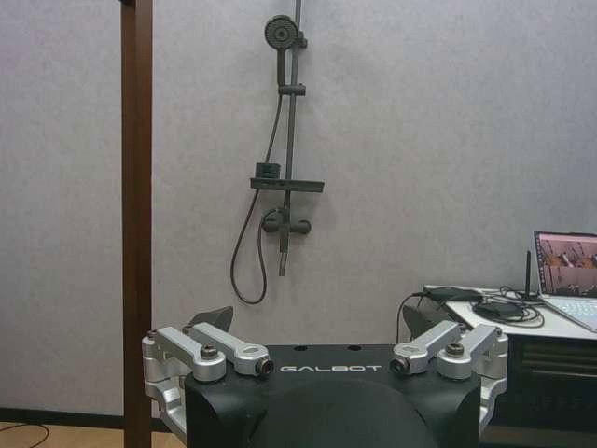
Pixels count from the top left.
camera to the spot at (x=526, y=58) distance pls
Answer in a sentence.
The depth is 1.40 m.
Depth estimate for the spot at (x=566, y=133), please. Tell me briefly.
Roughly 1.42 m from the viewpoint.
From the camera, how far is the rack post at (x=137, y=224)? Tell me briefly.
Maybe 0.66 m.
